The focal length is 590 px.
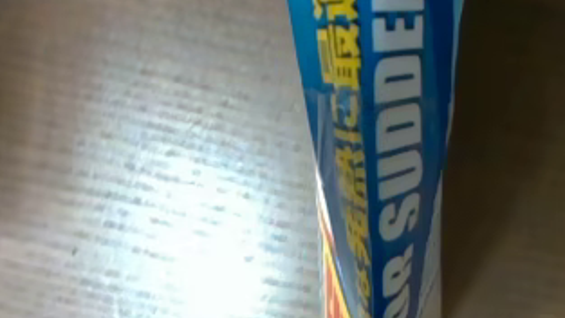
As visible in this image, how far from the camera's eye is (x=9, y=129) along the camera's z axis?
19.2 centimetres

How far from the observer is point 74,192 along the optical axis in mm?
194

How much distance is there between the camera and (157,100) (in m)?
0.178

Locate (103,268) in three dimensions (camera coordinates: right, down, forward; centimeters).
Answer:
(-5.6, 3.6, 20.1)

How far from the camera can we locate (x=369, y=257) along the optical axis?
72mm

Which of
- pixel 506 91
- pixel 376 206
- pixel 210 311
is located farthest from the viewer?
pixel 210 311

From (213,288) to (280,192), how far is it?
4.1cm

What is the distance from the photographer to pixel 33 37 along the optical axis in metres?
0.180

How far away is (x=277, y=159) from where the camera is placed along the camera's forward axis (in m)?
0.176

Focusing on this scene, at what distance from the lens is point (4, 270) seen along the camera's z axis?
8.24 inches

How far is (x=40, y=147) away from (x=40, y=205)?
19 millimetres

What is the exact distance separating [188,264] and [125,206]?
2.6cm

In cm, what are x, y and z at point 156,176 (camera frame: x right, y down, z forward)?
(-3.7, 0.5, 18.6)

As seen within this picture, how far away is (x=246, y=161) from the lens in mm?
178

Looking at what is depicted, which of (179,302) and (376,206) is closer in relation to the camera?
(376,206)

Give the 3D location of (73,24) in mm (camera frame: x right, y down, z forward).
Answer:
(-57, -37, 176)

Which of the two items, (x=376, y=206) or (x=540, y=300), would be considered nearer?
(x=376, y=206)

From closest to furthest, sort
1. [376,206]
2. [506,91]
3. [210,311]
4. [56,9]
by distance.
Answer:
[376,206] → [506,91] → [56,9] → [210,311]

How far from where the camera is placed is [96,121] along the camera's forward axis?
7.27 inches

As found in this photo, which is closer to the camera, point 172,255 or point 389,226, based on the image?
point 389,226

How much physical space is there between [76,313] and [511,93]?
0.520 feet

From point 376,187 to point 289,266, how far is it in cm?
12.0
